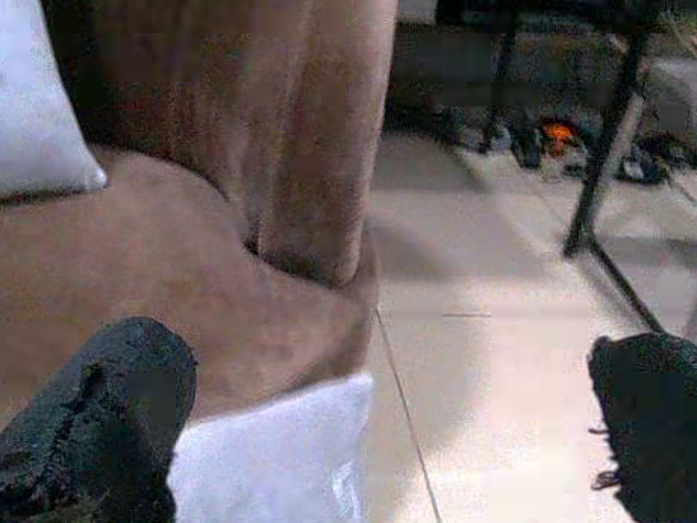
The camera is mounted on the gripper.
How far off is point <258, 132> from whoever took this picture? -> 55.6 centimetres.
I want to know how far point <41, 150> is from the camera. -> 60.6 centimetres.
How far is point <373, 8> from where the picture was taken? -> 52.7 centimetres.
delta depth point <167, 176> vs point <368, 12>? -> 19.4 centimetres.
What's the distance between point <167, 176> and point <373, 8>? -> 32.0 centimetres.
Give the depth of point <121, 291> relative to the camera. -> 51.1 centimetres.
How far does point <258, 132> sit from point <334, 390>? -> 24.5 centimetres.
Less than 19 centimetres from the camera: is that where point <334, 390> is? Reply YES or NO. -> NO.
